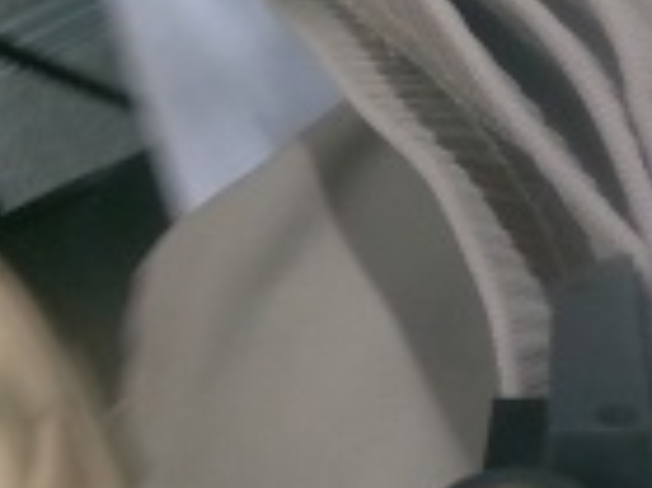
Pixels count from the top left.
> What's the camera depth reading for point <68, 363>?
301 mm
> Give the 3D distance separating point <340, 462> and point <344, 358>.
17 mm
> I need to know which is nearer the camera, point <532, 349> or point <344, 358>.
point <532, 349>
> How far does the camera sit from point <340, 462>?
146 mm
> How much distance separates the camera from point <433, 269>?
161 mm
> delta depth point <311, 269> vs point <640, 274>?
66 mm
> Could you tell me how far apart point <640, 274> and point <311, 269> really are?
75 mm
